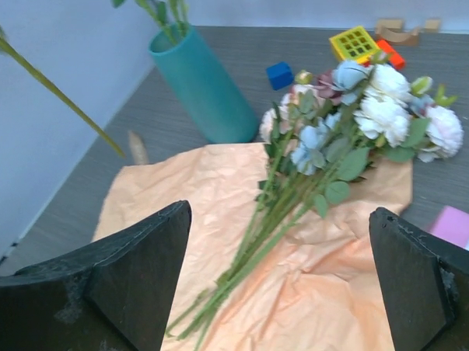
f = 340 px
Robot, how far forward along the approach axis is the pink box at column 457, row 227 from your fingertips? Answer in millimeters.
40 millimetres
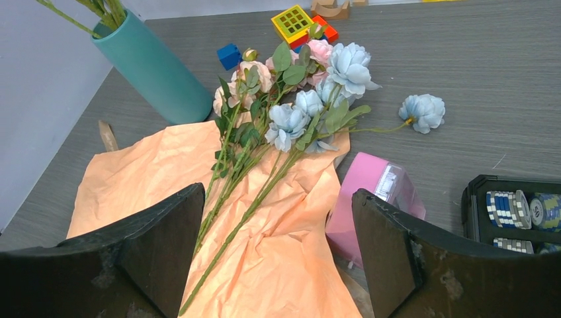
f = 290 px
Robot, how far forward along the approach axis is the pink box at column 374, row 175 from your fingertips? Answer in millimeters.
42 millimetres
